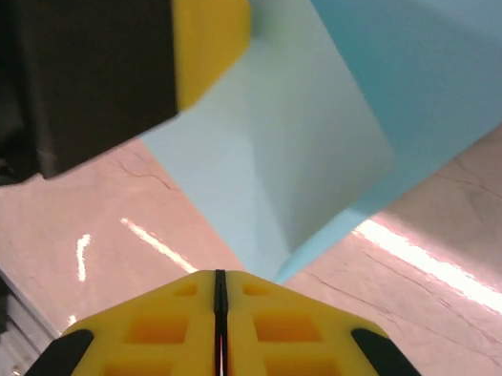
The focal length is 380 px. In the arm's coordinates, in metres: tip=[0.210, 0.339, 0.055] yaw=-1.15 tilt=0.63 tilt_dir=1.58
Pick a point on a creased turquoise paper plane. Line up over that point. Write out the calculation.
Creased turquoise paper plane: pixel (283, 144)
Going straight down, the gripper lands at: (295, 223)
Error right in the picture ≈ -0.005 m
Error up in the picture ≈ 0.028 m
Picture right, in the arm's axes = (cos(yaw), sin(yaw)) = (cos(-1.15), sin(-1.15)) = (0.408, -0.913)
Picture up, in the arm's axes = (-sin(yaw), cos(yaw)) = (0.913, 0.408)
Move = error right × picture right + error up × picture up = -0.005 × (0.408, -0.913) + 0.028 × (0.913, 0.408) = (0.024, 0.016) m
Goal = tip + move = (0.210, 0.339) + (0.024, 0.016) = (0.234, 0.355) m
Length of the move = √(0.024² + 0.016²) = 0.029 m
Lined up before moving (within 0.02 m)? 0.029 ≥ 0.02, so no
